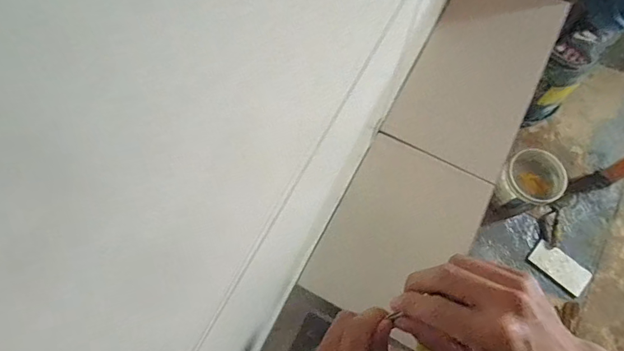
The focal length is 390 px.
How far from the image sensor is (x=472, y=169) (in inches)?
18.55

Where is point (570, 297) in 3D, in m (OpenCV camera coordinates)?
(0.847, 0.399, 1.291)

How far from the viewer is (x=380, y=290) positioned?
429 mm

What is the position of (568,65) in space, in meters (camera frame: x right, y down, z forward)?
(0.813, -0.348, 1.251)

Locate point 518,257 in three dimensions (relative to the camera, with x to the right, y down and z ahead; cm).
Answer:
(70.1, 27.6, 133.4)

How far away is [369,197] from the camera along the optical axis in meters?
0.459

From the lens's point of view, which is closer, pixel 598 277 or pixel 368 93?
pixel 368 93

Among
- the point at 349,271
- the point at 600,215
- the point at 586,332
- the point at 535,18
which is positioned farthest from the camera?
the point at 600,215

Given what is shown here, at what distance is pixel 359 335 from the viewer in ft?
0.971

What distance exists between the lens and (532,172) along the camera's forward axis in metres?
1.282

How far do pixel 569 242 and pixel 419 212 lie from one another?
1.206 metres

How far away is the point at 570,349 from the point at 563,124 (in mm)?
1526

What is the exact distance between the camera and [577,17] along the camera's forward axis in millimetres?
1181

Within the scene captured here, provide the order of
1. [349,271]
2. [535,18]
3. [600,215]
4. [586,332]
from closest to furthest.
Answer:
[349,271]
[535,18]
[586,332]
[600,215]

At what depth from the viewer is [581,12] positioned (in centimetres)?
116.8

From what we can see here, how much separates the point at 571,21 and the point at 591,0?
70mm

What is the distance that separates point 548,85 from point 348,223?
1.164m

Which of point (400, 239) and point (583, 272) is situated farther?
point (583, 272)

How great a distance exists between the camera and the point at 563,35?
1.216m

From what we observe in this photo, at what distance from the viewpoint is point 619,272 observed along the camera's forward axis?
1.321m

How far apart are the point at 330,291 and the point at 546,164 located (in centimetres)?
114.5

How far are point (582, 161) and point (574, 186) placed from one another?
0.353 feet

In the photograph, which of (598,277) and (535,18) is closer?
(535,18)
